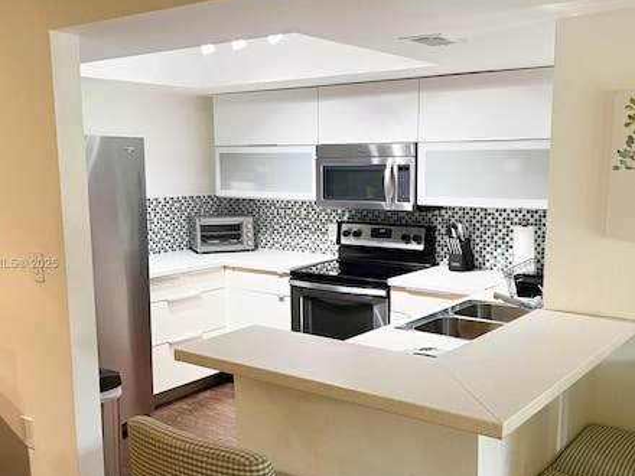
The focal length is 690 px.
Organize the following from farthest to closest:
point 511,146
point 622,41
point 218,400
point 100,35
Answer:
point 218,400 > point 511,146 > point 100,35 > point 622,41

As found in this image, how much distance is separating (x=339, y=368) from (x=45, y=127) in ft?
5.38

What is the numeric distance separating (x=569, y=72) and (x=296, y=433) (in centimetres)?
149

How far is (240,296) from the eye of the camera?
476 centimetres

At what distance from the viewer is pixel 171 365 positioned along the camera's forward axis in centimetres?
447

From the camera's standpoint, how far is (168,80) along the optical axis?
15.2ft

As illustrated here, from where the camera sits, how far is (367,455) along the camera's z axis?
184 centimetres

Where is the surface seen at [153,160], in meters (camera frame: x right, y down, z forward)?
(-1.17, -0.55, 5.02)

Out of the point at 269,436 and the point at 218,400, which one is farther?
the point at 218,400

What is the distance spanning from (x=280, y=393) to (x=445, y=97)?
247 centimetres

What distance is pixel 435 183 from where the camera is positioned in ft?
13.5

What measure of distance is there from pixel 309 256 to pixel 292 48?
1.48 meters

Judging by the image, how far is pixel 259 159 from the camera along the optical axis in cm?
498

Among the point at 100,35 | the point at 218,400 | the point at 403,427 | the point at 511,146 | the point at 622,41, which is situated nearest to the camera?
the point at 403,427

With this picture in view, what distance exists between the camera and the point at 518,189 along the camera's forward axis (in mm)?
3802

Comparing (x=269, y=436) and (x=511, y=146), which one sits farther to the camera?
(x=511, y=146)

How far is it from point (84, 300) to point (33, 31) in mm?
1069

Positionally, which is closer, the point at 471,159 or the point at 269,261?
the point at 471,159

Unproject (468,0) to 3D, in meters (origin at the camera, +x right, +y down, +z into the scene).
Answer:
(0.46, -0.72, 2.11)

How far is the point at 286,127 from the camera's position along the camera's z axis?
15.6 ft

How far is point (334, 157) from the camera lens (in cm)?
448

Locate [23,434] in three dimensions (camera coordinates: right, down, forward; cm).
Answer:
(-131, 88, 308)

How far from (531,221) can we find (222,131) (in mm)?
2324
